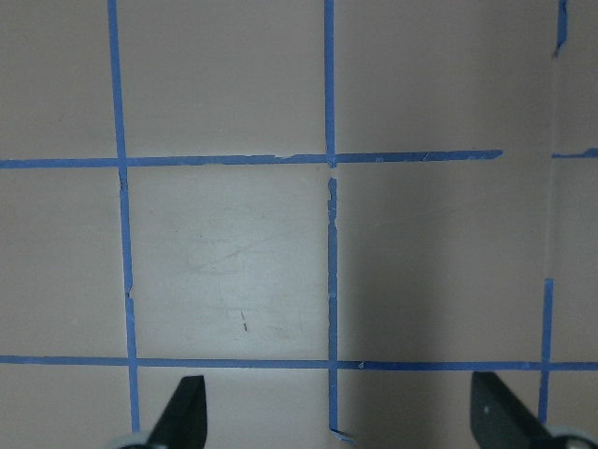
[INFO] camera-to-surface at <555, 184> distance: 46.5 cm
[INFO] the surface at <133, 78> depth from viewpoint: 46.9 cm
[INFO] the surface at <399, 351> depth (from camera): 50.3 cm
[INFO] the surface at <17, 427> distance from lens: 54.4 cm
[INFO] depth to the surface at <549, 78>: 44.8 cm
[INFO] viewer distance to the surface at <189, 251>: 49.7 cm
